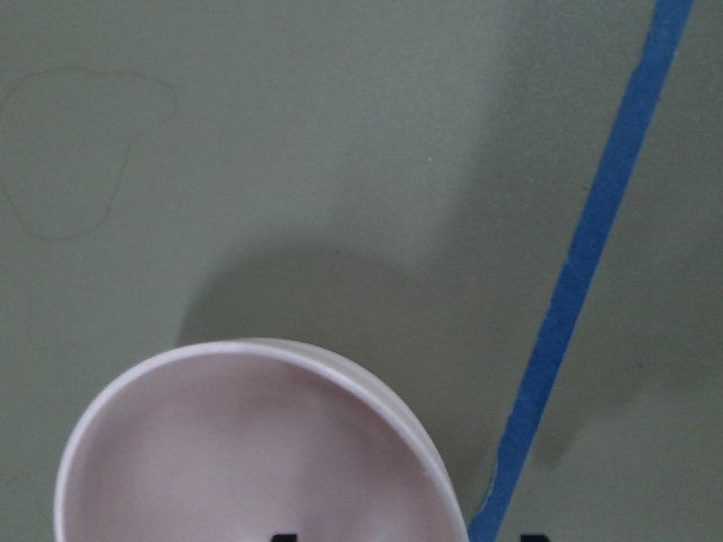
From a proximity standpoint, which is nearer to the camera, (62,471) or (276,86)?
(62,471)

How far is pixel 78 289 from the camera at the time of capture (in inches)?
8.34

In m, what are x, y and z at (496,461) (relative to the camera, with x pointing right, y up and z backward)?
(0.048, -0.068, -0.185)

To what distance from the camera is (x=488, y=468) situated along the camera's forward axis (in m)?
0.186

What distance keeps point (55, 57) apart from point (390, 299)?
160 millimetres

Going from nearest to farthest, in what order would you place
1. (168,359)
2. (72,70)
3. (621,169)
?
1. (168,359)
2. (621,169)
3. (72,70)

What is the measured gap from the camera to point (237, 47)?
0.187 meters

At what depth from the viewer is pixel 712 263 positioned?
0.537 feet

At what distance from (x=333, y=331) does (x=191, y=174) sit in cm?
8.0

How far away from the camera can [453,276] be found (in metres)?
0.181

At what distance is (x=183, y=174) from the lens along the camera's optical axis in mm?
197

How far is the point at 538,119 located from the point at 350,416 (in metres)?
0.121

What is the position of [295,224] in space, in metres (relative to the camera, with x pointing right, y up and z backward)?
(-0.024, 0.016, -0.190)

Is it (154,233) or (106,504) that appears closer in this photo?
(106,504)

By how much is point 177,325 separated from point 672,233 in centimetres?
17.8

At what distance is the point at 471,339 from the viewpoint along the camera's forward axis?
182 mm

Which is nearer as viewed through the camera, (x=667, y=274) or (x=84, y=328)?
(x=667, y=274)

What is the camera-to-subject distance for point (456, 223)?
0.178m

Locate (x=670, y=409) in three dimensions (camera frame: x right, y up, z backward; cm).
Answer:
(10.2, -4.6, -17.1)

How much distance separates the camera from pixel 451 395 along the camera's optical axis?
0.185 meters

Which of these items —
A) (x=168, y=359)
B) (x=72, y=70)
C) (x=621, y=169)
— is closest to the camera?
(x=168, y=359)

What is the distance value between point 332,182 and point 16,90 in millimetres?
136

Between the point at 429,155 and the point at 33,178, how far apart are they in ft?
0.523
